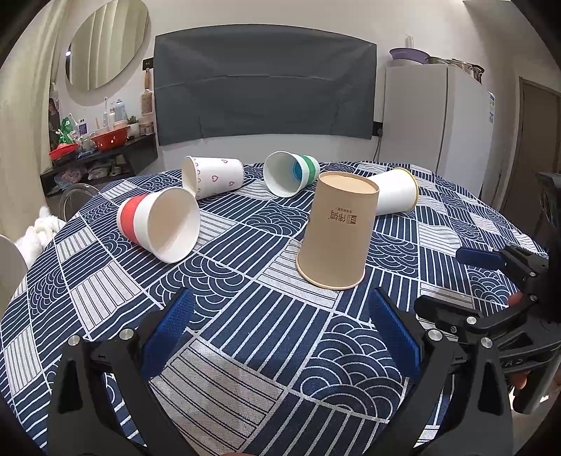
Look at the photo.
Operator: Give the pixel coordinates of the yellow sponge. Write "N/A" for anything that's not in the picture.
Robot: N/A
Operator: I need to know which is nearer the camera, the table located at [245, 351] or the spot at pixel [318, 317]. Write "N/A" for anything that's not in the picture.
Robot: the table located at [245, 351]
Operator: Where in the image do you see the red-banded cup, and how far from the camera (in inches)? Write "N/A" for anything that's not in the picture.
Robot: [158, 223], 7.1 inches
Operator: How far off is the spot at pixel [338, 291] from whoever took this picture?
Robot: 7.0 inches
